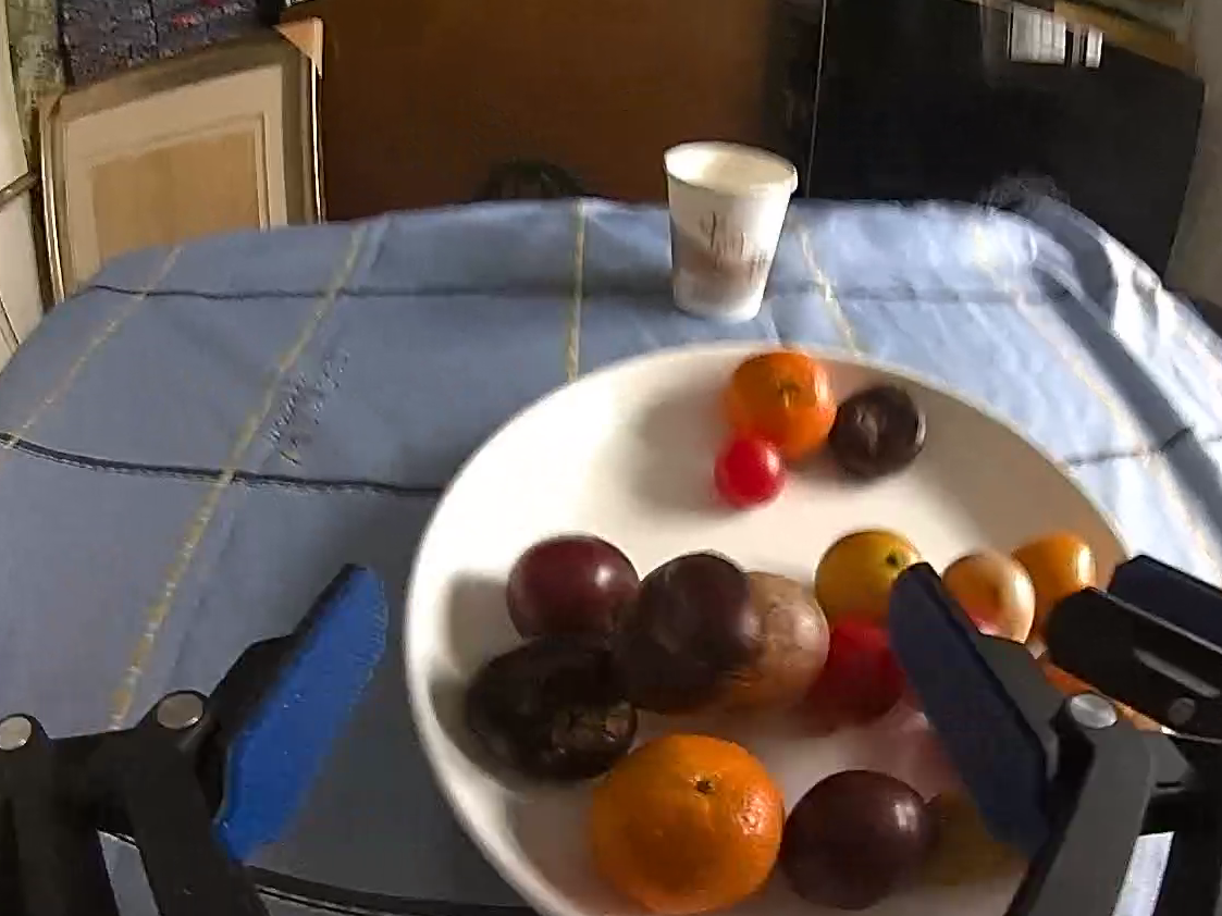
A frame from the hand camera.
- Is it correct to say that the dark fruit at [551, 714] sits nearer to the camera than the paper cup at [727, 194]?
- yes
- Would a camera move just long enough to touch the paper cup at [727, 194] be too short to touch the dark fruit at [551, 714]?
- no
